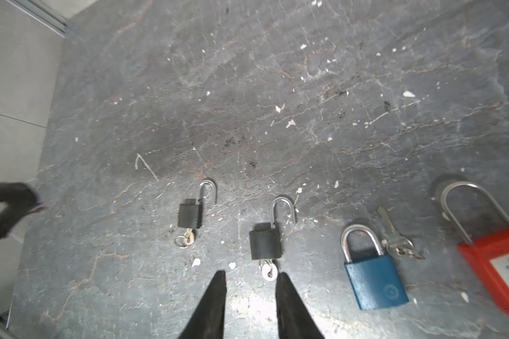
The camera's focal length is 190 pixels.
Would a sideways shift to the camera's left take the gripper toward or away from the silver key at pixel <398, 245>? away from
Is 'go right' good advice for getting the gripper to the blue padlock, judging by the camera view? yes
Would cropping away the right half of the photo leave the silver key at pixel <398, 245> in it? no
